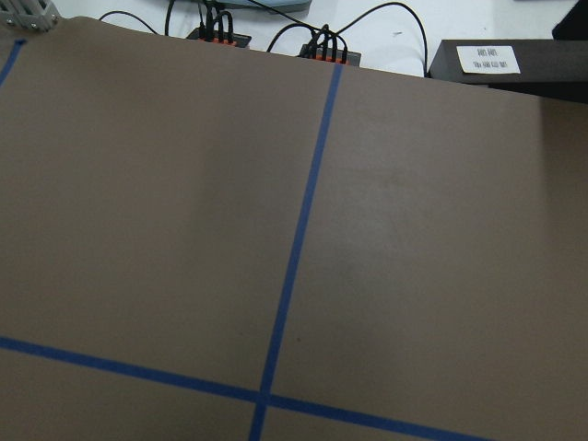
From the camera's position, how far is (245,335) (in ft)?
1.323

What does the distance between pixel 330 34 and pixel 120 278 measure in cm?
43.0

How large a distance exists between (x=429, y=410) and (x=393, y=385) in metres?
0.037

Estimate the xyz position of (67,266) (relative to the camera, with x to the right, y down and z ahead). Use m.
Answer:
(-0.227, 0.046, 0.427)

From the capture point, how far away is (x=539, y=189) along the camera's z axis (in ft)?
1.540

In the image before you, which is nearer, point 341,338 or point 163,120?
point 341,338

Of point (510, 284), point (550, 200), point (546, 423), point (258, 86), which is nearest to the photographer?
point (546, 423)

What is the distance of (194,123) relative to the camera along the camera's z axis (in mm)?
496

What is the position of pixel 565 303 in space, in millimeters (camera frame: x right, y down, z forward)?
(268, 82, 420)

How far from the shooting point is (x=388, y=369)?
39.3 centimetres

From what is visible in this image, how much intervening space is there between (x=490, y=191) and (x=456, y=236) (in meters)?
0.069

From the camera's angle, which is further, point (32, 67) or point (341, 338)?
point (32, 67)

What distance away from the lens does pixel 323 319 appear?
0.410 metres

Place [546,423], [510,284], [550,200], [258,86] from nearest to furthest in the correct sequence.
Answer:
[546,423] → [510,284] → [550,200] → [258,86]

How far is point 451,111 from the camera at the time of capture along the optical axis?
508mm

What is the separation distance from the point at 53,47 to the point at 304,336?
476 millimetres

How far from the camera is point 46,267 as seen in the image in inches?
16.80

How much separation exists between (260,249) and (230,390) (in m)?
0.137

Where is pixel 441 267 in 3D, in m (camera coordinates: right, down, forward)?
(0.149, 0.048, 0.433)

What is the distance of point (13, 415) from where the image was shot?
14.72 inches

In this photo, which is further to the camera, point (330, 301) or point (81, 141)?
point (81, 141)

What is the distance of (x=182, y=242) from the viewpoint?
439mm

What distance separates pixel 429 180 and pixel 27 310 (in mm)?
432
